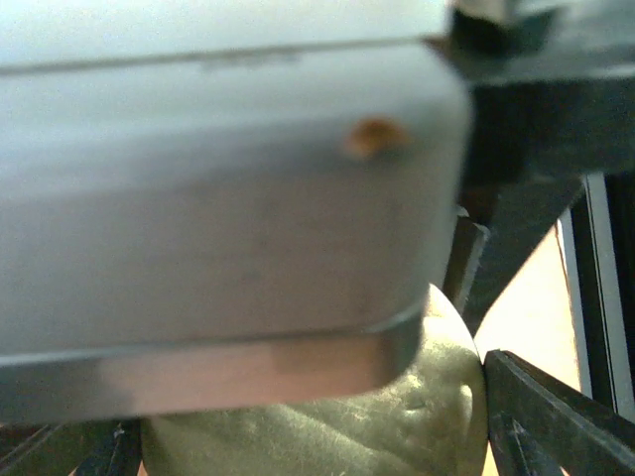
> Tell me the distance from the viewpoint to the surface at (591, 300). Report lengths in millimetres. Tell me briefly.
The surface at (591, 300) is at a depth of 159 millimetres.
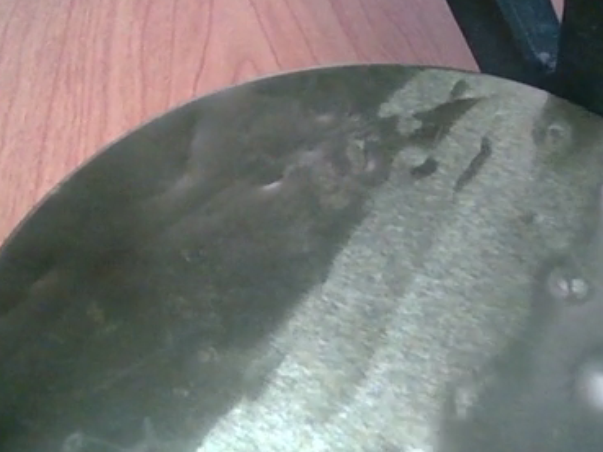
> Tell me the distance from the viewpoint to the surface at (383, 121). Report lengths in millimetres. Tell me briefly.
The surface at (383, 121) is at a depth of 78 millimetres.
